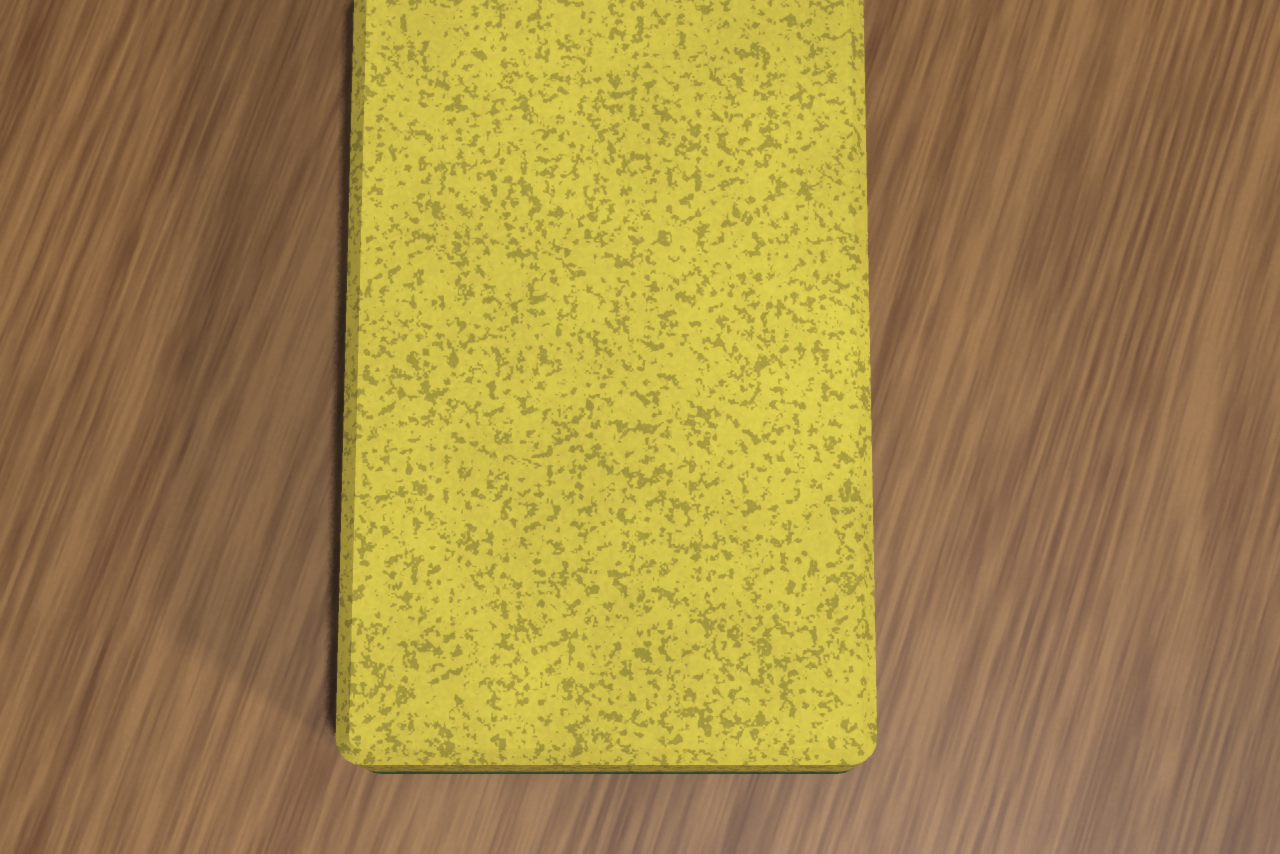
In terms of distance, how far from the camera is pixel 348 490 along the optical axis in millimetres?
315

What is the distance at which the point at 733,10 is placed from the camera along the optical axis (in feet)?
1.07

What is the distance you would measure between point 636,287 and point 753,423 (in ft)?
0.08

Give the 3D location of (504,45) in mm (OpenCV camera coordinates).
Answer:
(-19, -52, 326)

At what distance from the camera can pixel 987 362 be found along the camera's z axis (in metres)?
0.34

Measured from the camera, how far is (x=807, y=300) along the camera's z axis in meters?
0.32

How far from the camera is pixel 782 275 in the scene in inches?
12.56

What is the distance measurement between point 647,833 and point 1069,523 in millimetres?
74

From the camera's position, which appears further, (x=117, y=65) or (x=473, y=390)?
(x=117, y=65)

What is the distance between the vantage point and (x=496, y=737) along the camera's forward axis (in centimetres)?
30.7

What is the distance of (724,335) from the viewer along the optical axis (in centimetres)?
31.8

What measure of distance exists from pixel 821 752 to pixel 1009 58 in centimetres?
11.1

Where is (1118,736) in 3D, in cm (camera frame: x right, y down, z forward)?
(6.7, 4.3, 33.3)

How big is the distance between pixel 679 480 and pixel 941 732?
2.16 inches

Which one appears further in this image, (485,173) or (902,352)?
(902,352)

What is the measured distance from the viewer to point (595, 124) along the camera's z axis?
32.3 cm

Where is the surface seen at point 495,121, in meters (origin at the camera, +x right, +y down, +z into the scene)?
(-0.020, -0.042, 0.323)

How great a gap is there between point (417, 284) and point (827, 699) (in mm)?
77

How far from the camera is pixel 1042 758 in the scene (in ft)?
1.09

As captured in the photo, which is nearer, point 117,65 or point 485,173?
point 485,173

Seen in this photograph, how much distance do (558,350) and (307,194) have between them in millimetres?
55
